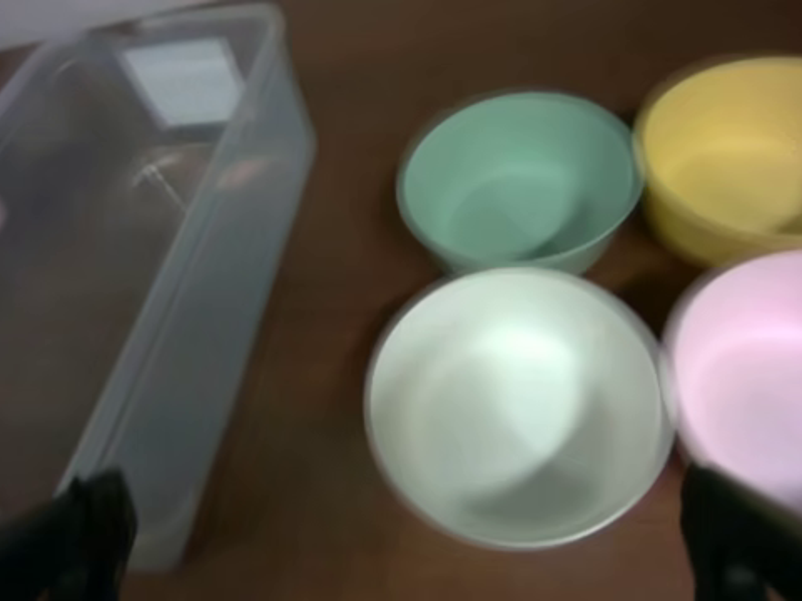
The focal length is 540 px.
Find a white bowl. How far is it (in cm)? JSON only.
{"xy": [517, 409], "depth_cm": 26.1}
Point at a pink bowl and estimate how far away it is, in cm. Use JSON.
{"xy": [801, 409], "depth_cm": 23.1}
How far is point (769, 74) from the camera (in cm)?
28.4
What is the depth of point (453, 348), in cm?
27.6
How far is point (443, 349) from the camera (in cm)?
27.4
